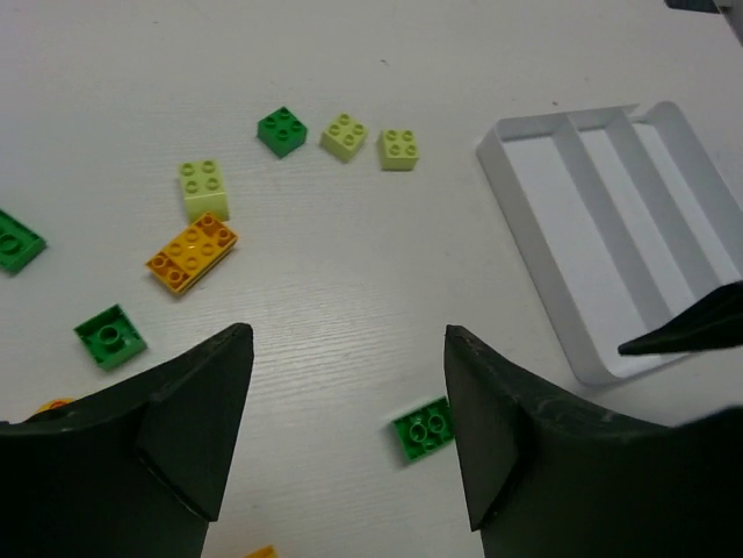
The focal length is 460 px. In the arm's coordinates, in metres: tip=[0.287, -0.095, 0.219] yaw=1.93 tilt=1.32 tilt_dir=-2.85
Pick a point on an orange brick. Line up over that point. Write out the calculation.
Orange brick: pixel (192, 252)
Going straight down, the gripper lands at: (281, 418)
Offset right in the picture: about -0.077 m
Offset up in the picture: about 0.112 m
Picture right, in the arm's axes = (cos(yaw), sin(yaw)) = (cos(1.93), sin(1.93)) = (-0.352, 0.936)
Picture up, in the arm's axes = (-sin(yaw), cos(yaw)) = (-0.936, -0.352)
Move = offset right * picture right + offset up * picture up = -0.077 * (-0.352, 0.936) + 0.112 * (-0.936, -0.352) = (-0.078, -0.111) m
New position = tip + move = (0.287, -0.095) + (-0.078, -0.111) = (0.209, -0.206) m
Length of the move = sqrt((-0.078)^2 + (-0.111)^2) = 0.136 m
Lined up to begin with (within 0.02 m)? 0.136 >= 0.02, so no
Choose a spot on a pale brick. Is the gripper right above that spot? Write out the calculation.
Pale brick: pixel (204, 188)
Going straight down, the gripper lands at: (281, 418)
Offset right in the picture: about -0.076 m
Offset up in the picture: about 0.168 m
Picture right, in the arm's axes = (cos(yaw), sin(yaw)) = (cos(1.93), sin(1.93)) = (-0.352, 0.936)
Picture up, in the arm's axes = (-sin(yaw), cos(yaw)) = (-0.936, -0.352)
Move = offset right * picture right + offset up * picture up = -0.076 * (-0.352, 0.936) + 0.168 * (-0.936, -0.352) = (-0.130, -0.130) m
New position = tip + move = (0.287, -0.095) + (-0.130, -0.130) = (0.157, -0.225) m
Length of the move = sqrt((-0.130)^2 + (-0.130)^2) = 0.184 m
Lined up (within 0.02 m)? 0.184 >= 0.02, so no
